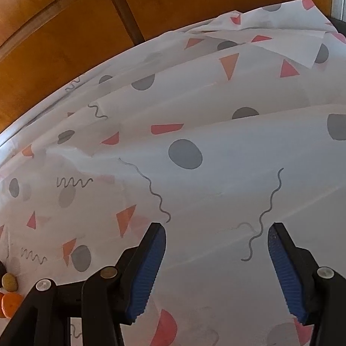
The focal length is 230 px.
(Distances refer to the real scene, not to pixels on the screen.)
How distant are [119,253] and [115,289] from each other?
0.481 feet

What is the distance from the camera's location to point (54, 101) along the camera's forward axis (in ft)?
1.186

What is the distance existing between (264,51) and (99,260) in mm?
298

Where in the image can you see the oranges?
(5, 303)

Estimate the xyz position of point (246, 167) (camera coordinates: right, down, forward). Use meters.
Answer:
(0.061, -0.004, 0.188)

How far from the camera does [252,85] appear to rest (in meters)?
0.240

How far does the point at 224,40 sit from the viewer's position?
26.9 cm

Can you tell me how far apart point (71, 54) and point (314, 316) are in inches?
16.63

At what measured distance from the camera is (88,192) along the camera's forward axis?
265 mm

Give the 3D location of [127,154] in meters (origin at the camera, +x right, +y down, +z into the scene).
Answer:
(-0.047, -0.018, 0.233)

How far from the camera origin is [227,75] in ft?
0.818

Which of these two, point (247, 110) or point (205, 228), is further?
point (247, 110)

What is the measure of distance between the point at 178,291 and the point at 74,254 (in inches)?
5.04

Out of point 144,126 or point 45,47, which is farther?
point 45,47

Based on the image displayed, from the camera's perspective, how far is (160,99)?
0.875 feet

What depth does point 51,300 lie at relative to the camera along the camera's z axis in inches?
2.55

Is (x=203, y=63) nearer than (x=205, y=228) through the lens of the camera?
No

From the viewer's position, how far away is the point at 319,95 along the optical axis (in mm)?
211
